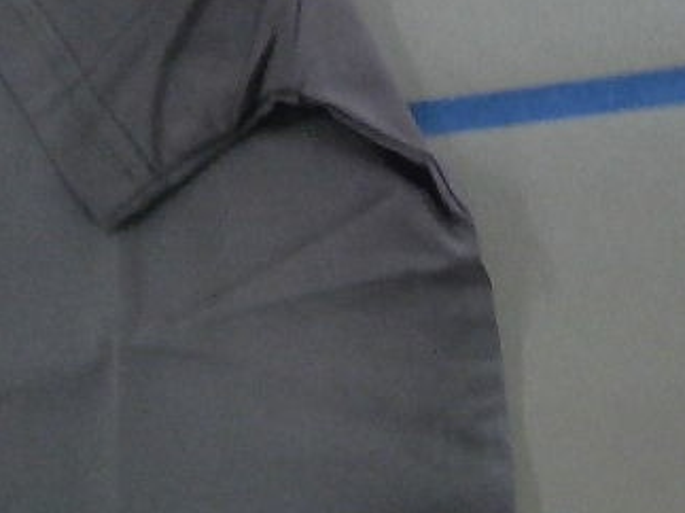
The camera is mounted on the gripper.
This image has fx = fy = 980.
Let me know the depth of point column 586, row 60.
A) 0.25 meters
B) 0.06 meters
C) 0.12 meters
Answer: A)
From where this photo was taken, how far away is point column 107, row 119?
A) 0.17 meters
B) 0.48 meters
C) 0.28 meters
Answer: C)
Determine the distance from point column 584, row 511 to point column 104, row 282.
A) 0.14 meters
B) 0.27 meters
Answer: A)
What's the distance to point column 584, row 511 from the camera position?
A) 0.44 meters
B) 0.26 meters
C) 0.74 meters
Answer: B)
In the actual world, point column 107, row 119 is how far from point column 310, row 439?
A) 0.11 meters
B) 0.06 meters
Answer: A)
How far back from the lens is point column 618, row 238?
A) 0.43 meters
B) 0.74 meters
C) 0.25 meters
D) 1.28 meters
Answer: C)
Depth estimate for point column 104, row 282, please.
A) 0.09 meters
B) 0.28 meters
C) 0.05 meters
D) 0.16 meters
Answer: B)
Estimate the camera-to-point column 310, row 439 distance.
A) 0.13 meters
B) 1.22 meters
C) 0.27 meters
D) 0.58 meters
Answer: C)
